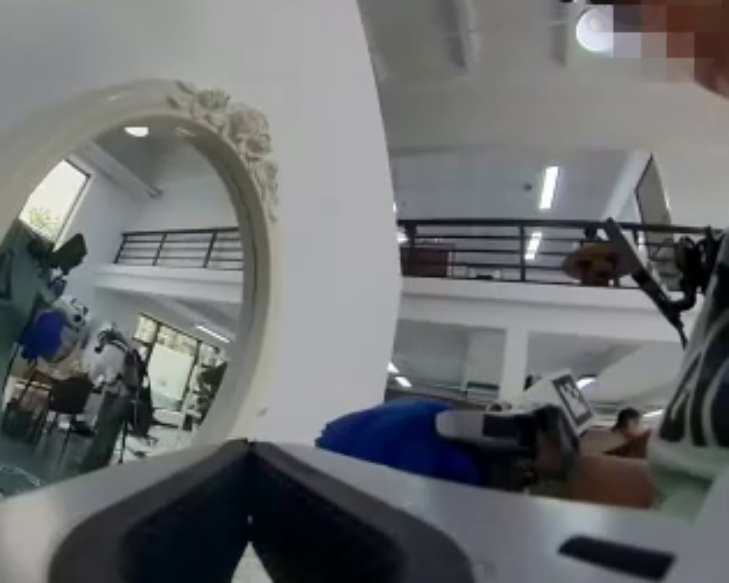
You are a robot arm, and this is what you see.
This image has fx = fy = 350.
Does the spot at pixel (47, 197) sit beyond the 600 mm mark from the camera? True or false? False.
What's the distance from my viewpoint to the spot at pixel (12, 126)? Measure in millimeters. Around 197 mm.
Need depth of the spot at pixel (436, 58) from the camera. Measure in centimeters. I'd estimate 444.3 cm.
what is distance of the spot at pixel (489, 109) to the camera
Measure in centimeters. About 486.7 cm.
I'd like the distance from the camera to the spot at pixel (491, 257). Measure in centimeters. I'd say 507.8 cm.
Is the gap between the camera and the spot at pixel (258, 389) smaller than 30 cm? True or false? False.
